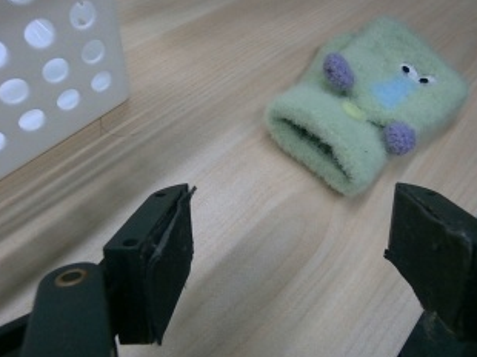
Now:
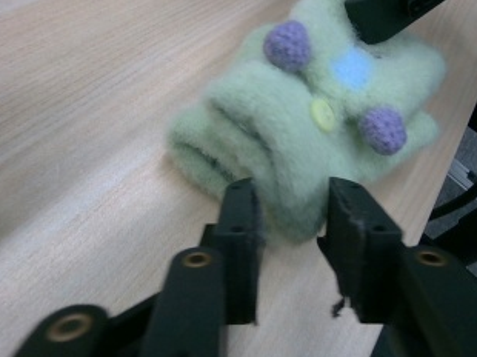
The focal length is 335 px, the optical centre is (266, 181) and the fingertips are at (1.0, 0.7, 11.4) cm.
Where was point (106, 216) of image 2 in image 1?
[222, 171]
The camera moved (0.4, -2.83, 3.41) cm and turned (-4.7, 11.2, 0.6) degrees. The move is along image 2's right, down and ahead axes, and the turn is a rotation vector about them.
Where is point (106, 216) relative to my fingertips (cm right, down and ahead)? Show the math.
Same point in image 1: (222, 171)
Lens distortion: small
Without the rotation = (222, 171) rotated by (4.7, -11.2, -0.6) degrees = (152, 143)
Shift in y = 143 - 216 = -73 px
Pixels from centre = 143 - 181 = -38 px
Depth = (focal length * move down - pixels from centre * move ahead) / shift = (335 * (-2.83) - (-38) * 3.41) / (-73) = (-948.05 - (-129.58)) / (-73) = -818.47 / (-73) = 11.2 cm
Right of the camera = (x - centre x) * depth / focal length = (106 - 266) * 11.2 / 335 = -5.3 cm
Down from the camera = (y - centre y) * depth / focal length = (216 - 181) * 11.2 / 335 = 1.2 cm
From the fingertips = (right, down, depth) - fingertips = (-5.3, 1.2, 11.2) - (1.0, 0.7, 11.4) = (-6.3, 0.5, -0.2) cm
Between the fingers? no
